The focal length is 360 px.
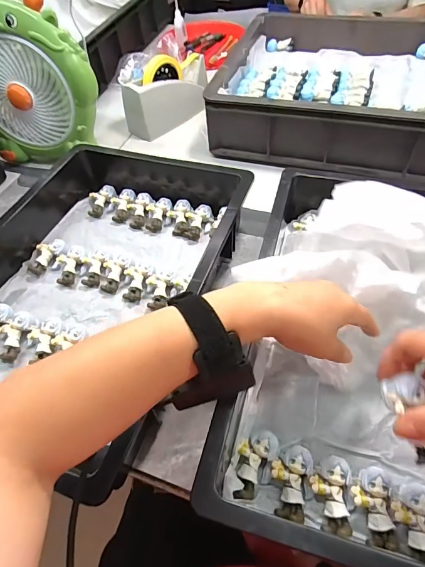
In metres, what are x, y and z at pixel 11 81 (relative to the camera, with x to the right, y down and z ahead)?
(-0.336, -0.338, 0.598)

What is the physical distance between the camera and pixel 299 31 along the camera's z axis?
786mm

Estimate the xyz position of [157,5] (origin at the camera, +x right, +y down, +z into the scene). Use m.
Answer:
(-0.157, -0.795, 1.022)

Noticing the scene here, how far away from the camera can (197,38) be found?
100.9cm

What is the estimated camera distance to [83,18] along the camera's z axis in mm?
971

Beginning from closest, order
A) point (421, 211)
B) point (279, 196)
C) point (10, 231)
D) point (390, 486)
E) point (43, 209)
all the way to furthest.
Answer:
point (390, 486) → point (421, 211) → point (279, 196) → point (10, 231) → point (43, 209)

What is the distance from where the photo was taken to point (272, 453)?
353mm

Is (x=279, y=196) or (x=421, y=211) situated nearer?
(x=421, y=211)

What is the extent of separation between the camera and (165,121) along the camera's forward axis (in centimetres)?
75.5

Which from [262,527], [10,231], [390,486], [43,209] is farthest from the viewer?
[43,209]

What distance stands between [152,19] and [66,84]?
1.991ft

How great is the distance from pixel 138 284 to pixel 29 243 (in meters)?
0.212

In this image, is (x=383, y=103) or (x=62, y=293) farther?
(x=383, y=103)

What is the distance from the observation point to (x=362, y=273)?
37.4cm

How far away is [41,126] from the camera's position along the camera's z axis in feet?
2.188

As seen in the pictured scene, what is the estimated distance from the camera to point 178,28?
3.260ft

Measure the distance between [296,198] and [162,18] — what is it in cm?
88.7

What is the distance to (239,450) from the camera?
0.354 m

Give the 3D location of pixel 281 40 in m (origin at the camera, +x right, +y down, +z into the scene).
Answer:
(0.158, -0.554, 0.815)

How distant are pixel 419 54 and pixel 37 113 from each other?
0.767 m

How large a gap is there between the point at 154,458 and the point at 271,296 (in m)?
0.242

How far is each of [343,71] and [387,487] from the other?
714mm

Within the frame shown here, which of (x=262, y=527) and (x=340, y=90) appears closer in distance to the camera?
(x=262, y=527)
